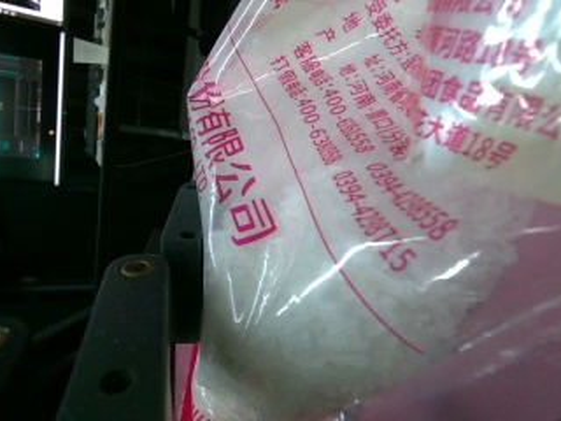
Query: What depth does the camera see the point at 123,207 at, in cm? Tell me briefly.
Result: The range from the camera to the point at 123,207 is 159.7 centimetres.
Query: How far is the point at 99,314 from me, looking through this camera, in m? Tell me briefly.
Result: Looking through the camera, the point at 99,314 is about 0.060 metres away.
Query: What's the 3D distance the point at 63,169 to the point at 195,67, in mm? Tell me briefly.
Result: Taking depth into account, the point at 63,169 and the point at 195,67 are 709 millimetres apart.
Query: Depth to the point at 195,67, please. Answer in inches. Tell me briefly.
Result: The point at 195,67 appears at a camera distance of 57.8 inches.
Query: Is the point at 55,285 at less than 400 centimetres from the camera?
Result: yes
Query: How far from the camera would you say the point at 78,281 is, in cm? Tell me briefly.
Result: The point at 78,281 lies at roughly 167.7 centimetres from the camera.
